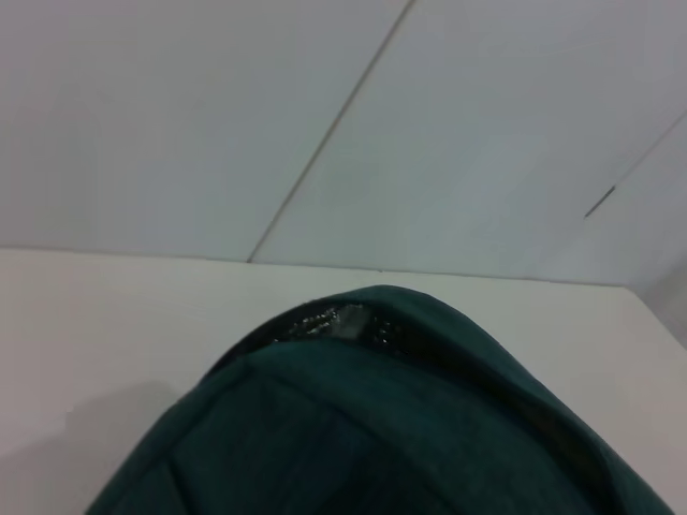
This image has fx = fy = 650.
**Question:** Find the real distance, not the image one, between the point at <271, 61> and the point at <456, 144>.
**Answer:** Around 185 mm

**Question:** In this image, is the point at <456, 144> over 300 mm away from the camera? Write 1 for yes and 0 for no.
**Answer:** 1

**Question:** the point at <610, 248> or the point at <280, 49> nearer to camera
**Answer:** The point at <280, 49>

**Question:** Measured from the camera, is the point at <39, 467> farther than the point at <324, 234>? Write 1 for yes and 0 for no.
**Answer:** 0

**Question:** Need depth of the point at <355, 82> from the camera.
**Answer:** Around 418 mm

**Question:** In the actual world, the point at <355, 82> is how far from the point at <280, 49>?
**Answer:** Around 60 mm

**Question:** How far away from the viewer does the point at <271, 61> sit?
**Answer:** Around 380 mm

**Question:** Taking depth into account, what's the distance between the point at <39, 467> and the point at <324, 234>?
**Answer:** Around 279 mm

